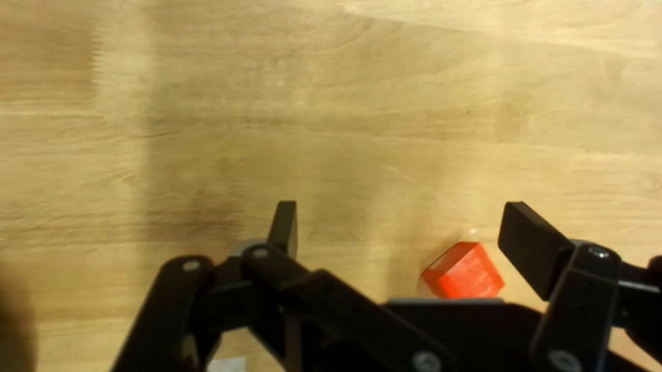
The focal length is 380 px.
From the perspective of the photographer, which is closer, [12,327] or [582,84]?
[12,327]

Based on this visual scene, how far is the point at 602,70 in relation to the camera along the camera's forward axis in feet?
1.018

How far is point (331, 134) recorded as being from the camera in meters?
0.257

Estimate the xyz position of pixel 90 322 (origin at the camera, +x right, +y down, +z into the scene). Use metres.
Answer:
(-0.146, 0.082, 0.230)

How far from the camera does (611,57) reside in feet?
1.021

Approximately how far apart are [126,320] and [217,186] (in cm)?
9.9

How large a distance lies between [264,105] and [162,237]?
10.3cm

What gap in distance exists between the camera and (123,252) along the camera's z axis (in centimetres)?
22.9

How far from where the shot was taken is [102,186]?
22.1 cm

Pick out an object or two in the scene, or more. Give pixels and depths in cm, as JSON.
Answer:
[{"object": "red-orange block", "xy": [467, 274], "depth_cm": 27.1}]

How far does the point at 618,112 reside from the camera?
0.317 metres

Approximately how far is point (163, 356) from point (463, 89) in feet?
0.866

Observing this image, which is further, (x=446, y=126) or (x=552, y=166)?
(x=552, y=166)

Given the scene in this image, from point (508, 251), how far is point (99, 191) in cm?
21.9

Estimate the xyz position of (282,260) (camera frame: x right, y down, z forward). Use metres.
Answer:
(-0.015, 0.021, 0.111)

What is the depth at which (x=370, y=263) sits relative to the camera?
0.270 metres

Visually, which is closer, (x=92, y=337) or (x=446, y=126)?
(x=92, y=337)

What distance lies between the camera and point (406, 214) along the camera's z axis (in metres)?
0.273
